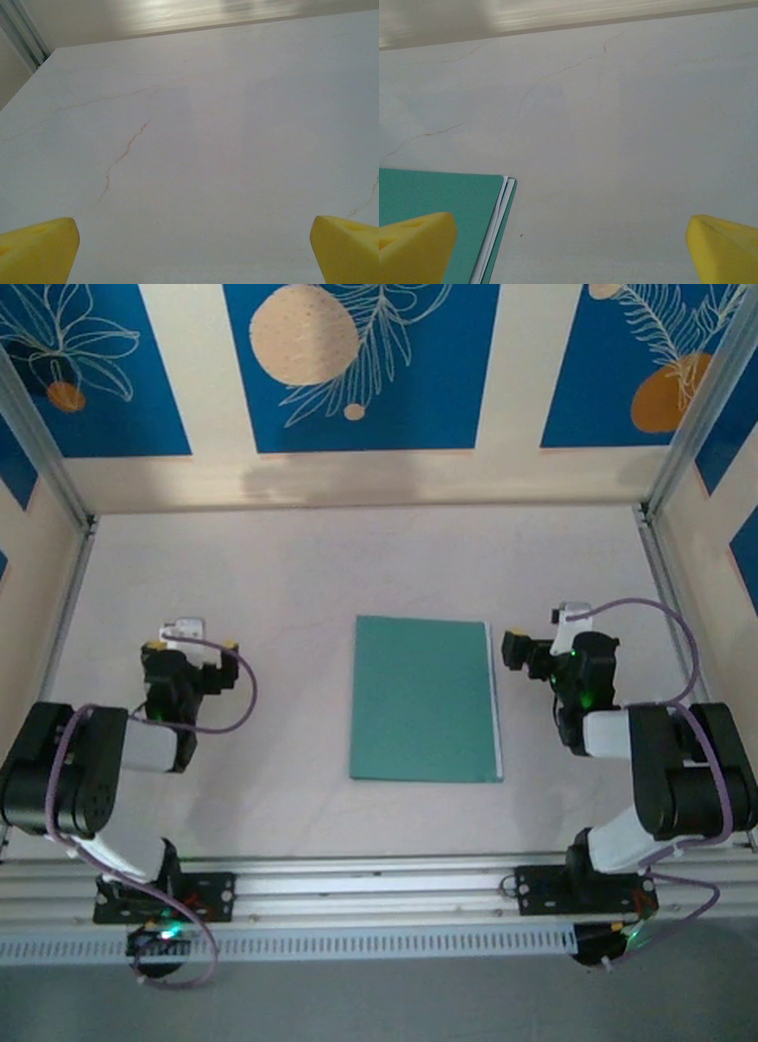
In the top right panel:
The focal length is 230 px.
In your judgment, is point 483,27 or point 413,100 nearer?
point 413,100

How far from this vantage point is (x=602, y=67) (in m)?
0.300

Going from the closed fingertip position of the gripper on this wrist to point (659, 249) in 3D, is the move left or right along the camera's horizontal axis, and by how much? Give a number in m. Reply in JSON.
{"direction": "right", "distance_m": 0.059}

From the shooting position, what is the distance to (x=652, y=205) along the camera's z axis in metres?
0.171

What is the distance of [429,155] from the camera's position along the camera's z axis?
0.241 m

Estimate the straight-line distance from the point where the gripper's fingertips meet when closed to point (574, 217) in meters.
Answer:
0.084

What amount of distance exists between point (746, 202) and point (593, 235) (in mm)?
110

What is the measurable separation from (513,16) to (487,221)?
1.169ft

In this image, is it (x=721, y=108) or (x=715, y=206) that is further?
(x=721, y=108)

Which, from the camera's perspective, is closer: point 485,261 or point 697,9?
point 485,261

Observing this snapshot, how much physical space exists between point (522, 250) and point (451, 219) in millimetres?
86

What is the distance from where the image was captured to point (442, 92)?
319 millimetres

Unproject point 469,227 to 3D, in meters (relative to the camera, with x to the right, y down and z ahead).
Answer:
(-0.077, 0.066, 0.181)

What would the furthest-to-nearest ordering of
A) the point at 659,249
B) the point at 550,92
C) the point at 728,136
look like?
the point at 550,92 → the point at 728,136 → the point at 659,249

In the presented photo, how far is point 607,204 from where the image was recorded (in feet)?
0.579

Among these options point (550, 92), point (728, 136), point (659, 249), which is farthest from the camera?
point (550, 92)

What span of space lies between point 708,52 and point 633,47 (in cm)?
9.3

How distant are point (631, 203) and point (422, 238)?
139 millimetres

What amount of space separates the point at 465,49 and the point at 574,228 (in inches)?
14.37

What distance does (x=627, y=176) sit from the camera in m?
0.190

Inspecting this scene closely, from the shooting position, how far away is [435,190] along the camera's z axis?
20.9cm

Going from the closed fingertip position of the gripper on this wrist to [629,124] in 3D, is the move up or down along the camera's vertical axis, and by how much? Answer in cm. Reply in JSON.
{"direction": "up", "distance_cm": 5.0}

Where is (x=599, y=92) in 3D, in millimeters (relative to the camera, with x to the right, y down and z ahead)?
(38, -57, 267)

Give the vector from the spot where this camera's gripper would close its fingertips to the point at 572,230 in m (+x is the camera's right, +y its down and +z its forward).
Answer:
(0.002, 0.030, 0.074)

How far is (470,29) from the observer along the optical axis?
0.423 m

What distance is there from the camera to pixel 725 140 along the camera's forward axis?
0.200 m

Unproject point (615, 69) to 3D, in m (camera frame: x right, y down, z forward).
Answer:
(0.061, -0.091, 0.292)
